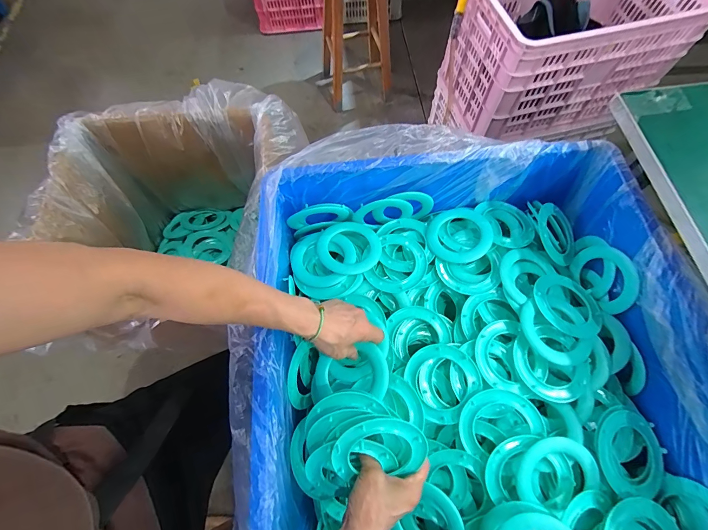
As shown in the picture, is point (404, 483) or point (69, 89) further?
point (69, 89)

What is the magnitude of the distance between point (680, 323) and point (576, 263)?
16.5 cm

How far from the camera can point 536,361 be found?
1.619 ft

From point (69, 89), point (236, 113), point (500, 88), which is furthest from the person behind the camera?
point (69, 89)

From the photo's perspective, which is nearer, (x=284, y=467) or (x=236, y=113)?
(x=284, y=467)

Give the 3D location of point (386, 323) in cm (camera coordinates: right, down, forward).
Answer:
(5.1, 9.4, 52.4)

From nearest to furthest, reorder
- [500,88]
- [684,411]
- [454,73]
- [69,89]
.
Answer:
[684,411] → [500,88] → [454,73] → [69,89]

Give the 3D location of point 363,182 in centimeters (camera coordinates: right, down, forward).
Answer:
(1.5, -13.2, 52.3)

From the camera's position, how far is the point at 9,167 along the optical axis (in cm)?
129.1

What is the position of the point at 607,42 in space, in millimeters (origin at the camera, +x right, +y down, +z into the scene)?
(563, -495, 729)

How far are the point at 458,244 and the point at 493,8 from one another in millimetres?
633

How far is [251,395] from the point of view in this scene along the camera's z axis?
0.375 m

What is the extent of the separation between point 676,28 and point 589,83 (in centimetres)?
17.4

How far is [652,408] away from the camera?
0.460 meters

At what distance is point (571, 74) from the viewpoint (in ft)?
2.622

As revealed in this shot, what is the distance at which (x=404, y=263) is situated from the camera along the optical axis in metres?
0.554

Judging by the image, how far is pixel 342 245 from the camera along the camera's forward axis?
1.828 ft

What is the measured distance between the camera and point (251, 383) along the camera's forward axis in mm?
382

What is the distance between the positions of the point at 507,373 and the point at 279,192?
44.2 cm

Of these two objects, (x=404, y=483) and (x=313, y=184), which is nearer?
(x=404, y=483)

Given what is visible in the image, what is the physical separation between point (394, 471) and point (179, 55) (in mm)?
1779

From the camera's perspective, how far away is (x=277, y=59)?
152.9cm

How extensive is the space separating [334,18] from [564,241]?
3.878 ft
